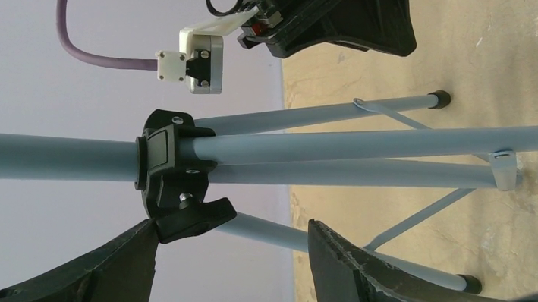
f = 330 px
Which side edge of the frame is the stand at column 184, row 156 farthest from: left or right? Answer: right
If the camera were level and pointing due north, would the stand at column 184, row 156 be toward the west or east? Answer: west
